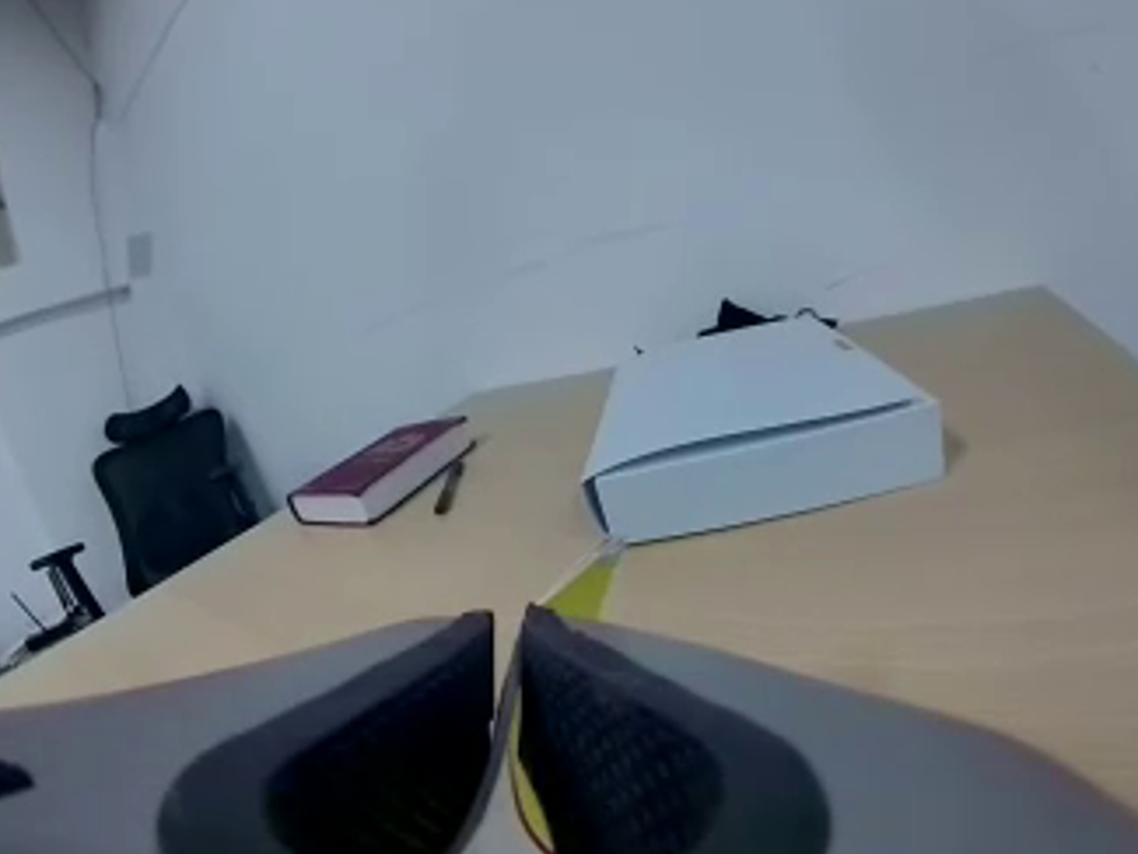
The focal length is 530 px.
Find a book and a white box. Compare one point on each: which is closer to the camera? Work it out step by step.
Book: pixel (404, 456), depth ≈ 65.6 cm
White box: pixel (772, 421), depth ≈ 32.6 cm
Comparison: 32.6 < 65.6
Closer to the camera: white box
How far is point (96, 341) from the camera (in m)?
1.735
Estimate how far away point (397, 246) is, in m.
1.092
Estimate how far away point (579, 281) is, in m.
0.892
